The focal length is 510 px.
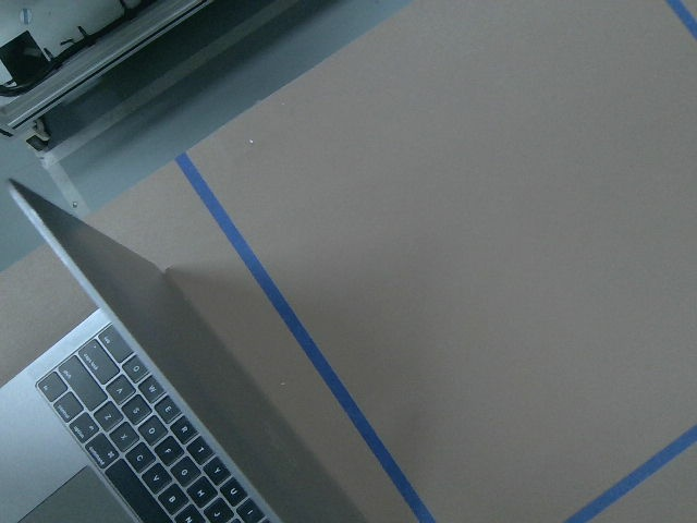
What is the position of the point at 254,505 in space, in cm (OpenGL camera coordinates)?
(-7.1, -18.1, -37.9)

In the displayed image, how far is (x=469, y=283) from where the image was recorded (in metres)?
0.398

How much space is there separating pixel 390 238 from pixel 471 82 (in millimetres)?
143

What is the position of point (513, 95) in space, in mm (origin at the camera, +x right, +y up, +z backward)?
(133, 136, -408)

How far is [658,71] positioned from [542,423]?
0.297m

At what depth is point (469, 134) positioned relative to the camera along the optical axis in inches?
15.99

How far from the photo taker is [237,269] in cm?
40.1

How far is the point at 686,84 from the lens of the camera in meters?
0.406

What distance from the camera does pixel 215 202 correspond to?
1.331 feet

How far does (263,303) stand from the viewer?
399mm

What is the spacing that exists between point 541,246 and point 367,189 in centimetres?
14.5

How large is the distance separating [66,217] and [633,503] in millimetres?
427

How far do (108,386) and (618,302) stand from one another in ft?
1.312

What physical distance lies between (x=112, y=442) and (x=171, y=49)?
43.71 inches

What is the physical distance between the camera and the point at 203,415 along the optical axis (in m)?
0.180

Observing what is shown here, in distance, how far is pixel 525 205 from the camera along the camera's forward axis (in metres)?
0.401

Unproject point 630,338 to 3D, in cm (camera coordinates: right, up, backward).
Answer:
(21.9, -5.8, -39.2)

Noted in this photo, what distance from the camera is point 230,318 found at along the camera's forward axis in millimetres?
397
